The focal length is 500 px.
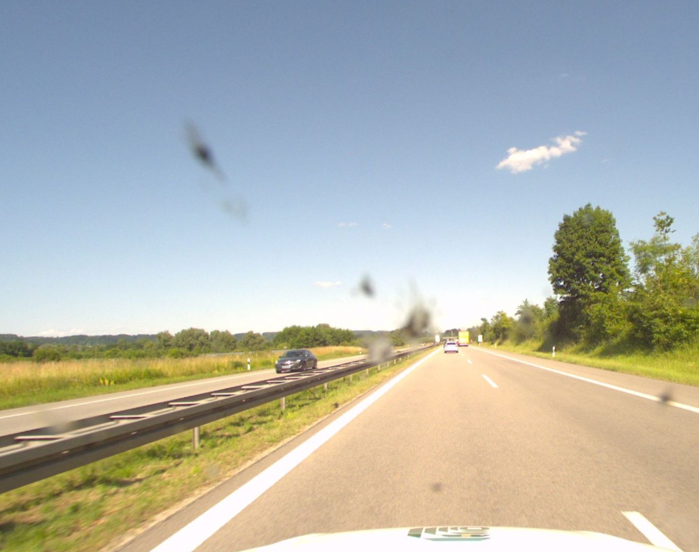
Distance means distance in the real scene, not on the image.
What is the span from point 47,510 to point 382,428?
491 centimetres

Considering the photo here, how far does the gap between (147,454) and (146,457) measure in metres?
0.11

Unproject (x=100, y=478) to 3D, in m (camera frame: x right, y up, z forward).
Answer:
(-2.75, -2.30, 6.07)

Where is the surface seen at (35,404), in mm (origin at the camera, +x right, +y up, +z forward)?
(-11409, -4888, 20720)

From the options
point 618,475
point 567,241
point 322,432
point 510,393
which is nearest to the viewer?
point 618,475

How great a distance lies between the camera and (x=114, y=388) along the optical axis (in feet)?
86.8

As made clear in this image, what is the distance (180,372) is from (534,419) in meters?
33.8

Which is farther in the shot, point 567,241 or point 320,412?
point 567,241

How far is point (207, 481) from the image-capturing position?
563 cm

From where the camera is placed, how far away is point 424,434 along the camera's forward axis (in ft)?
25.3

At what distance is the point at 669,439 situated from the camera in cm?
634

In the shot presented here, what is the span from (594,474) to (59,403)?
20002 millimetres

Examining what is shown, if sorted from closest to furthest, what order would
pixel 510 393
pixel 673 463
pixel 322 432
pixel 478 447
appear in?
1. pixel 673 463
2. pixel 478 447
3. pixel 322 432
4. pixel 510 393

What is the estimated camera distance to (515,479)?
495 cm

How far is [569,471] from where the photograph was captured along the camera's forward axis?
5093 millimetres

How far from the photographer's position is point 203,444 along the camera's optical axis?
781cm

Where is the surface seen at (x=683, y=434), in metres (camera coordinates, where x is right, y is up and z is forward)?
(5.09, -2.37, 6.64)

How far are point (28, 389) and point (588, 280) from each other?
39.8 meters

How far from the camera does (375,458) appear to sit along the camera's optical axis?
6.25 m

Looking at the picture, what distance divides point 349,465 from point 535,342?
2628 inches

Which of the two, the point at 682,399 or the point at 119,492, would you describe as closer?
the point at 119,492

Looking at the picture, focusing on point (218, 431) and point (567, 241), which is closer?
point (218, 431)

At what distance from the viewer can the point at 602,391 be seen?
12.9m
